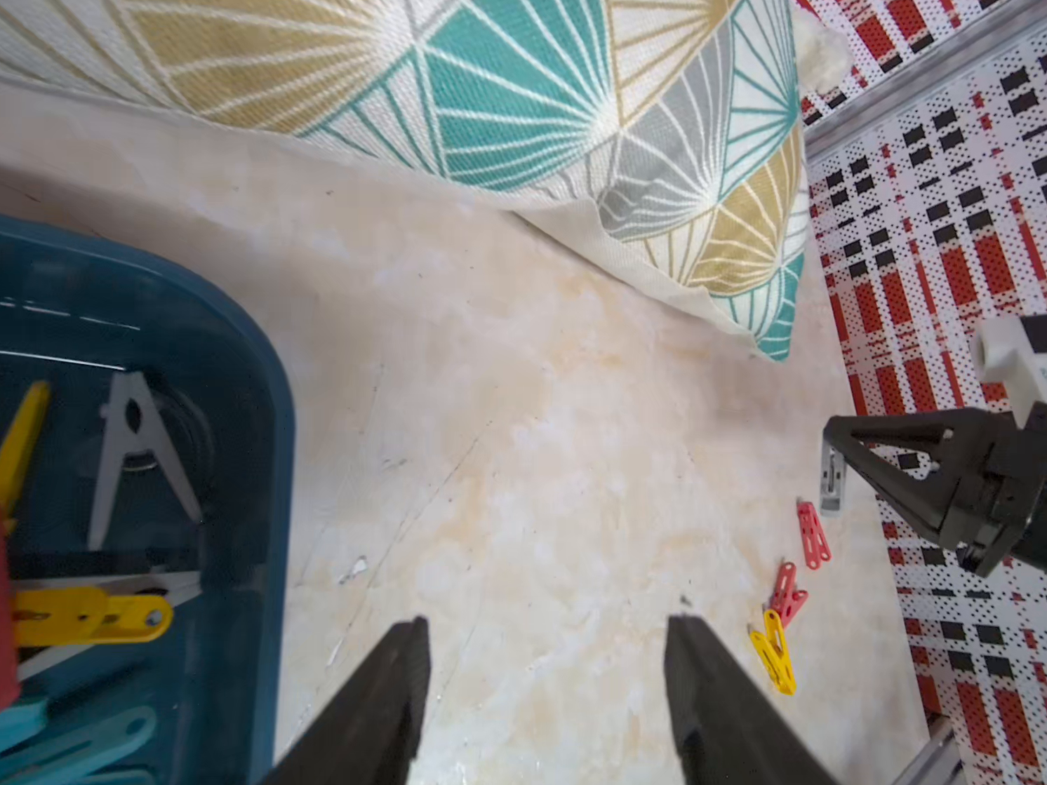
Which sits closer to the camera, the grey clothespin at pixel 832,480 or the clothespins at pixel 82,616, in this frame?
The clothespins.
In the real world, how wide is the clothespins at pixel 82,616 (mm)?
~18 mm.
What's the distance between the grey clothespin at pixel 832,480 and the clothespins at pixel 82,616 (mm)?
~370 mm.
